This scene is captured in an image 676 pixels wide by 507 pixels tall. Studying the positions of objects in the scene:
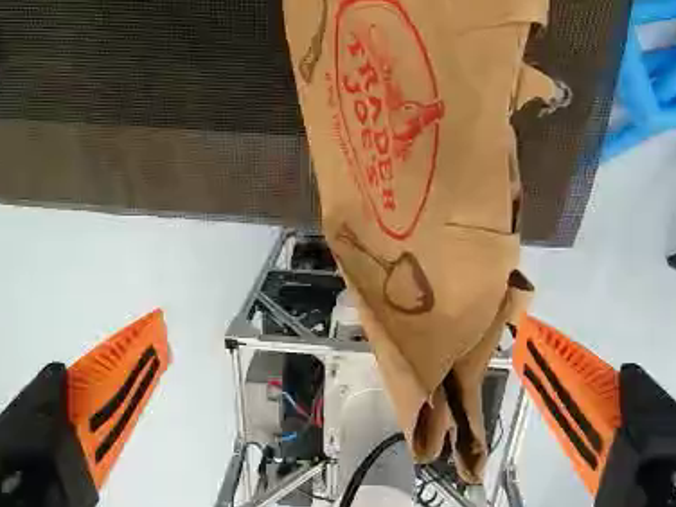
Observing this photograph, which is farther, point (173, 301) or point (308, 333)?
point (173, 301)

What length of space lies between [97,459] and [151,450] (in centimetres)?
191.5

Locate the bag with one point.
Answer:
[443, 105]

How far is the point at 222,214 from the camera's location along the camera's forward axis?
562 mm

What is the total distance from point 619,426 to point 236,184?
49.0cm

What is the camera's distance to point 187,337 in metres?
1.50

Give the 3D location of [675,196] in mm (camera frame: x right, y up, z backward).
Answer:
(914, 154, -1130)

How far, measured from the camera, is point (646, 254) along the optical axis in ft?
3.98

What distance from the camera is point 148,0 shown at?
45.0cm

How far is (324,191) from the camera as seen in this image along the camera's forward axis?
1.559 ft

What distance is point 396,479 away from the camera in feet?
2.02

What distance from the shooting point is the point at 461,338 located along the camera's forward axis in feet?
0.79

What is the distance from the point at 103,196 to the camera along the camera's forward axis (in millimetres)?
565

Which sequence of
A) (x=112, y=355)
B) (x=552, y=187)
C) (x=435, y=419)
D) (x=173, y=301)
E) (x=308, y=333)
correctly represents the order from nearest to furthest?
(x=112, y=355), (x=435, y=419), (x=552, y=187), (x=308, y=333), (x=173, y=301)

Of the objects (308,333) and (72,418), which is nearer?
(72,418)

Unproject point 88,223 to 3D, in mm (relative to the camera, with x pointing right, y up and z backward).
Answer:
(-776, 94, -1336)

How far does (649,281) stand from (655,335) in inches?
8.10

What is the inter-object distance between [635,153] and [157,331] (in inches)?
50.60
